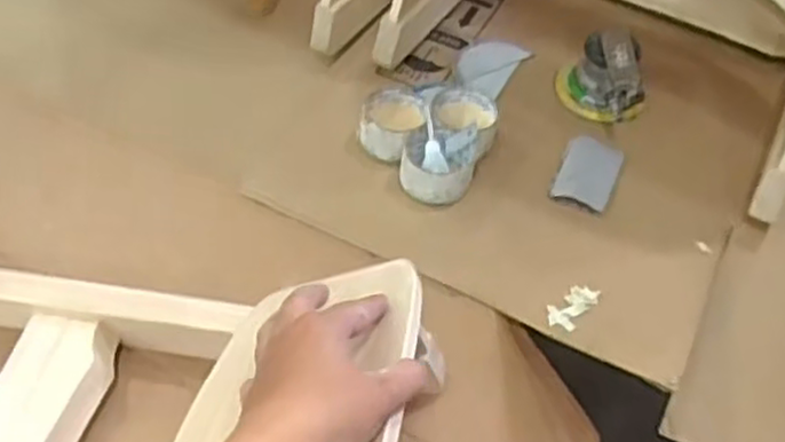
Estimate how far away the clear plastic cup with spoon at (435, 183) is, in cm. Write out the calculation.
Edge pixels: (438, 127), (438, 205)
Actual size across the line of sight ≈ 8.9 cm
Apparent size = 205 - 127 = 78 px
Focal length ≈ 820 px
Depth = focal length × actual size / apparent size = 820 × 8.9 / 78 = 93.6 cm
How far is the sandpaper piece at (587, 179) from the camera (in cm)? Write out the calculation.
Edge pixels: (601, 142), (577, 202)
Actual size across the line of sight ≈ 7.7 cm
Apparent size = √((601 - 577)² + (202 - 142)²) = 65 px
Depth = focal length × actual size / apparent size = 820 × 7.7 / 65 = 97.1 cm
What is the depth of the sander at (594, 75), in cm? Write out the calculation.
Edge pixels: (604, 29), (604, 122)
Actual size across the line of sight ≈ 11.6 cm
Apparent size = 122 - 29 = 93 px
Depth = focal length × actual size / apparent size = 820 × 11.6 / 93 = 102.3 cm
